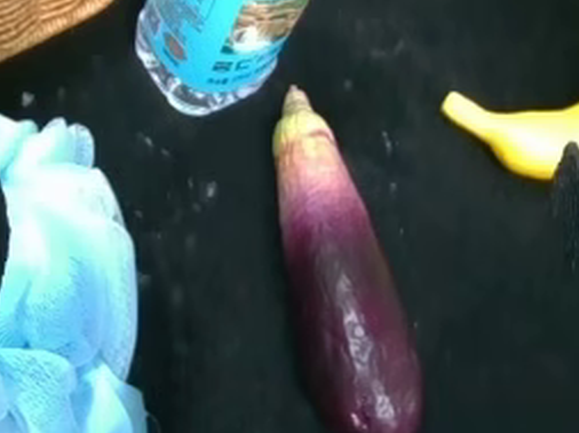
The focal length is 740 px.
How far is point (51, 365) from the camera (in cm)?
20.1
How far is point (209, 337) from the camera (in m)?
0.305
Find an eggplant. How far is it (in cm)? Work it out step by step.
Pixel: (358, 356)
Edge pixels: (292, 287), (384, 258)
Span in pixels = √((384 − 292)² + (287 − 258)²) = 96 px
True span ≈ 3.9 cm
Distance from the camera = focal length × true span ÷ span in pixels = 740 × 3.9 ÷ 96 = 30.1 cm
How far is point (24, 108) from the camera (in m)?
0.325
